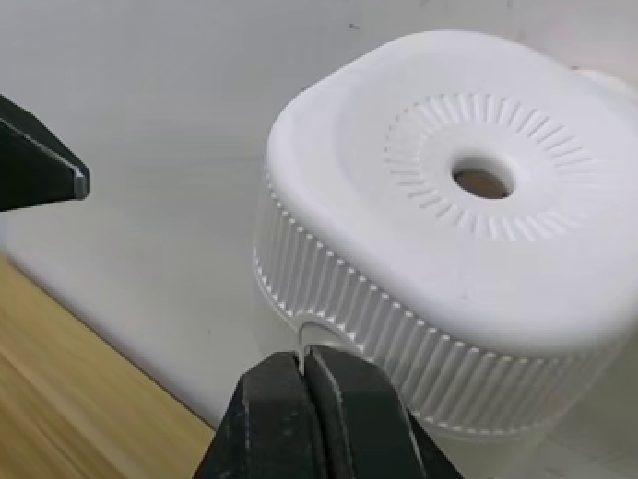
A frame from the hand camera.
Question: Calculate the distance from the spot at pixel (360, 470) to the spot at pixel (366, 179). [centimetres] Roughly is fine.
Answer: Roughly 5 centimetres.

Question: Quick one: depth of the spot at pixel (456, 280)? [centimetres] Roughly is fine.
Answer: It's roughly 10 centimetres from the lens.

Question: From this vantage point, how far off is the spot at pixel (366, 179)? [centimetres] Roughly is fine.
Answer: 11 centimetres, roughly.

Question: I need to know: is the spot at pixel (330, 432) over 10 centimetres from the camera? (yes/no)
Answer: no

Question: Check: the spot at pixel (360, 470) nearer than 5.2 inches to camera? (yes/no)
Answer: yes

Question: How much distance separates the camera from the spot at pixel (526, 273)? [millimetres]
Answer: Looks like 100 millimetres.

